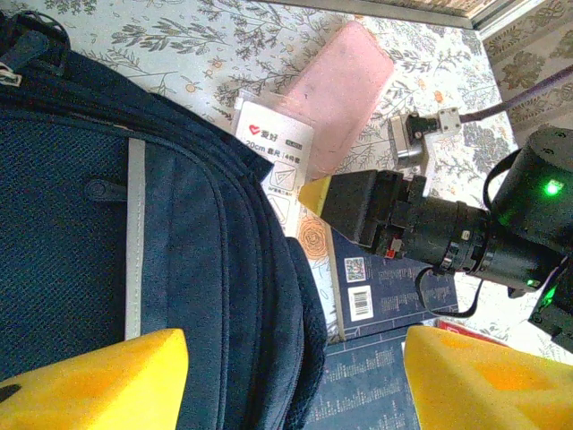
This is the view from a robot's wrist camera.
In which direction and by how much should the end effector translate sideways to align with the pink pouch in centimetres? Use signs: + is right.
Answer:
+4.6
In which direction and by how much should the end effector translate sideways to align with the bag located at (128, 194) in centimetres? Positive means right.
Answer:
-9.5
In which direction and by how much should the end effector translate sideways to align with the white barcode label located at (359, 295) in centimetres? Positive means right.
Answer:
+7.0
In which direction and by how much should the end effector translate sideways to align with the dark blue book located at (363, 394) in centimetres? Count right as positive.
Answer:
+6.9
